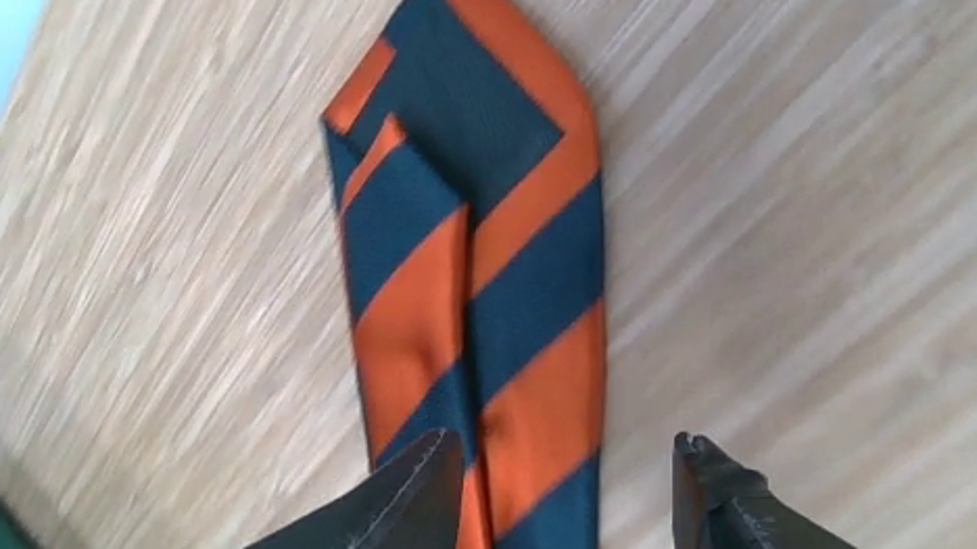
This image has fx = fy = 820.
Question: Tell me whether the fabric @ [462, 140] sits left of the fingers.
A) No
B) Yes
Answer: B

Question: What's the approach-axis offset to the fabric @ [462, 140] from the fingertips?
A) 6.0 cm
B) 0.6 cm
C) 1.3 cm
D) 2.8 cm
Answer: A

